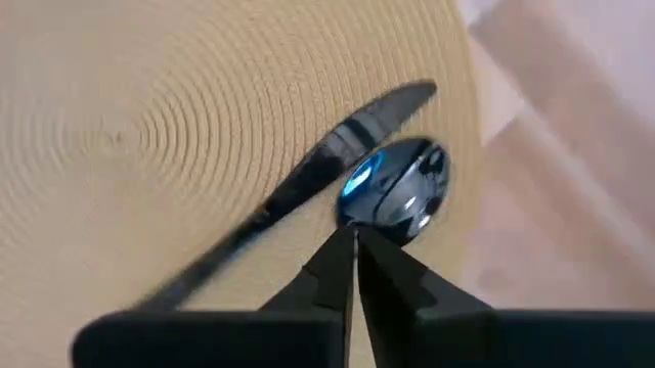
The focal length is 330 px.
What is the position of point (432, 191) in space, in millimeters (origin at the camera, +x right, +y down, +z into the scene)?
(54, 3, 166)

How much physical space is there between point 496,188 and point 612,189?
6.8cm

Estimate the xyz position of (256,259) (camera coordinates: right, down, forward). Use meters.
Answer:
(-0.035, 0.038, 0.169)

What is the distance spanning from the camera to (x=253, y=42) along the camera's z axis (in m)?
0.162

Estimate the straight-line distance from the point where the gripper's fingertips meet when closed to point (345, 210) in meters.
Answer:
0.054

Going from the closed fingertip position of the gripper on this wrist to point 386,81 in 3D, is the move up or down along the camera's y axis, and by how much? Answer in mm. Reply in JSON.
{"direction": "up", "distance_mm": 71}

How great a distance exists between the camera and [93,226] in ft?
0.540

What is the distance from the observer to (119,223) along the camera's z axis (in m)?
0.164

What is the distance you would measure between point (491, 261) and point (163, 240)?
6.85 inches

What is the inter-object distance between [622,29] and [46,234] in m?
0.318

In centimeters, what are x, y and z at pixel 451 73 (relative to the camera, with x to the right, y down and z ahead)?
(6.5, -5.7, 17.0)

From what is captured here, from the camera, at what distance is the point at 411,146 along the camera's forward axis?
16.1cm

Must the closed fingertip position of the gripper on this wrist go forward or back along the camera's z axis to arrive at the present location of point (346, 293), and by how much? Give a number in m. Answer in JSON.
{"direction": "back", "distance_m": 0.047}

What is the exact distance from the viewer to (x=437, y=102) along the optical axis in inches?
6.67

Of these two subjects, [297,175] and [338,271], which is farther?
[297,175]

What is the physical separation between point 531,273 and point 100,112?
24.0 centimetres

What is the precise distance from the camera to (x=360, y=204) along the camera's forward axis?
16.1 centimetres

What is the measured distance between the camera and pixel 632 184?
184mm

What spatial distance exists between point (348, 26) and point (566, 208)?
154 millimetres

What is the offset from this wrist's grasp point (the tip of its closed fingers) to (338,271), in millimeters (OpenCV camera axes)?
(-8, 0, -39)

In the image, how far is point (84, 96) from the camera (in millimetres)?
158

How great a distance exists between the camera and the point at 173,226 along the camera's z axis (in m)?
0.166
